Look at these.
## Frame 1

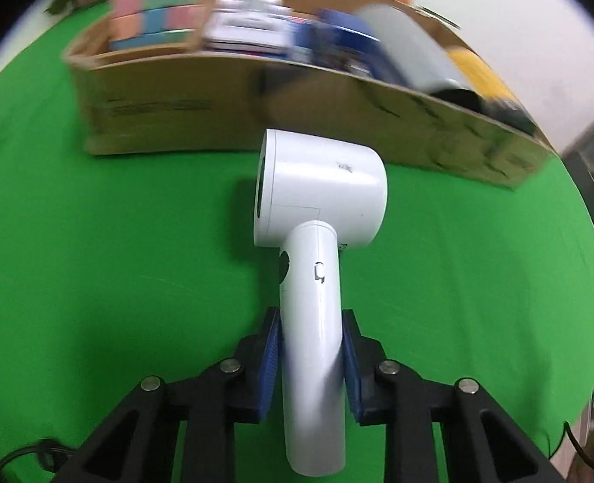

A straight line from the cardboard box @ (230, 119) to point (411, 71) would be 12.4 centimetres long.
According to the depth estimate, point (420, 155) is 18.6 centimetres from the camera.
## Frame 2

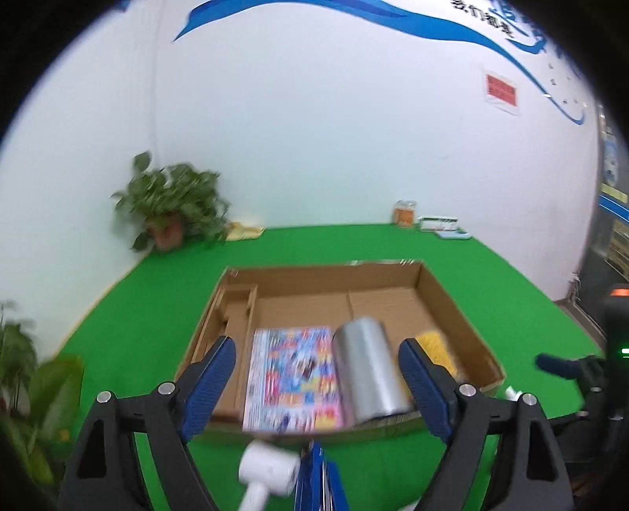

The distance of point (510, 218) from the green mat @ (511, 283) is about 72.3 centimetres.
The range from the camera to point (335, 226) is 97.2 centimetres.
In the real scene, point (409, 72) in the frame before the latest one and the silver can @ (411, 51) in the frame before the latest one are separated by 2.9 centimetres, point to point.
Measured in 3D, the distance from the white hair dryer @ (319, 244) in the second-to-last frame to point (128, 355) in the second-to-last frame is 10.9 centimetres.
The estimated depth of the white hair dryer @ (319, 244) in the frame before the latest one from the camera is 11.0 centimetres.
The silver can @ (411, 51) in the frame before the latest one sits 14.7 centimetres from the camera.
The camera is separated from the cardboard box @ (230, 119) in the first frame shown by 14.0 centimetres.
